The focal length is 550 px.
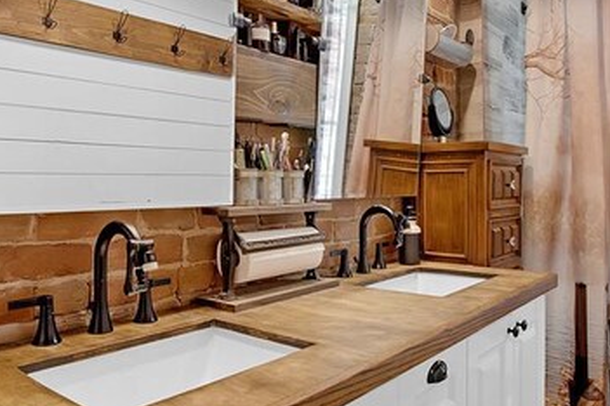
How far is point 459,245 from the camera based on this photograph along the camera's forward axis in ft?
7.18

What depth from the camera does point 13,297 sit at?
107 centimetres

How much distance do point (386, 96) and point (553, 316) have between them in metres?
1.19

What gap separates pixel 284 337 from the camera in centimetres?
113

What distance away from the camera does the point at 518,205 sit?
243 cm

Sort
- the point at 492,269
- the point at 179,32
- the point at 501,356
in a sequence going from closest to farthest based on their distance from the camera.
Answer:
the point at 179,32
the point at 501,356
the point at 492,269

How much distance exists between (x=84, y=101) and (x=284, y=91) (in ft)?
2.19

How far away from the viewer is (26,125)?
1.03 metres

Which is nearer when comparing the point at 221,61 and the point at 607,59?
the point at 221,61

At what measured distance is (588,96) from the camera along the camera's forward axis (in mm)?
2310

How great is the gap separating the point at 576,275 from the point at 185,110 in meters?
1.83

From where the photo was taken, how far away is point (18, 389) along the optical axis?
2.72 feet

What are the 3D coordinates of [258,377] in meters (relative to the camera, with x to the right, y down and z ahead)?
(-0.08, 0.28, 0.90)

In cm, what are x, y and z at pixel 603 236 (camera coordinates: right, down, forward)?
(122, 14, 228)

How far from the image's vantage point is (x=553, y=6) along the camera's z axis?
2.42 metres

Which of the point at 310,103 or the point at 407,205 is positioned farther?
the point at 407,205

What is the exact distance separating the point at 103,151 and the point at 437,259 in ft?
4.88

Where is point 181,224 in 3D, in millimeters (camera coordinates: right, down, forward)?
(-306, 53, 1369)

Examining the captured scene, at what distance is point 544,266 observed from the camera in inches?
95.2

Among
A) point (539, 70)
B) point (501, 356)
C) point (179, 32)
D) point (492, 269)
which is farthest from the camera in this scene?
point (539, 70)

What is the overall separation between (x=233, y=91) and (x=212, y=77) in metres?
0.08

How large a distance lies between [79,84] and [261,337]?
25.2 inches
